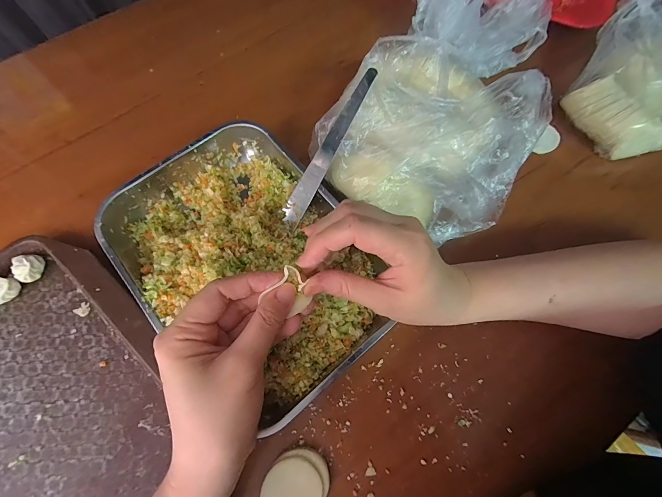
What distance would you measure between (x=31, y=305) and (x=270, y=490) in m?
0.279

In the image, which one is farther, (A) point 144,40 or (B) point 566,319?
(A) point 144,40

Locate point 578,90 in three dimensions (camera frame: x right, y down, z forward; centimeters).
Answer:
(28.2, -18.1, 36.3)

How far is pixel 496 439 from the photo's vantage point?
0.263m

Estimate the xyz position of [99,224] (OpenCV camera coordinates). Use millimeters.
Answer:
(-208, -21, 278)

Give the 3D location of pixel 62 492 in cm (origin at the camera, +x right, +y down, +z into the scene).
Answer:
(-21.2, 19.2, 24.2)

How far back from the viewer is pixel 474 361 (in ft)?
0.933

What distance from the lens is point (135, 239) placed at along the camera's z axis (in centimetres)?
30.5

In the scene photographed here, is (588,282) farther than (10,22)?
No

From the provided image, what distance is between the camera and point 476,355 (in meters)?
0.286

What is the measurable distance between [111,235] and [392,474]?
31.7cm

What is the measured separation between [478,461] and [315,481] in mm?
134

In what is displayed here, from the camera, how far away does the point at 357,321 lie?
27.3 centimetres

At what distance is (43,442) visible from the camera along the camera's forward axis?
25.2 centimetres

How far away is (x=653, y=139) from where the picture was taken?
34.4 cm

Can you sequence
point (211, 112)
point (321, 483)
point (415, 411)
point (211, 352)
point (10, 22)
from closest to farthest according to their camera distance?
point (211, 352) → point (321, 483) → point (415, 411) → point (211, 112) → point (10, 22)

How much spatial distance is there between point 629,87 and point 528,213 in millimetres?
171

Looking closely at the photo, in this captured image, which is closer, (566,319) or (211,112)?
(566,319)

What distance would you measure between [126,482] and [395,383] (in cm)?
23.1

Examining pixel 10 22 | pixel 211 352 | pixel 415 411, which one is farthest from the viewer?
pixel 10 22

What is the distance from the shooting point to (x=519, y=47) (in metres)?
0.383

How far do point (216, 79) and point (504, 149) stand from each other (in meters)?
0.357

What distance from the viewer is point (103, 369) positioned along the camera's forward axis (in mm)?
274
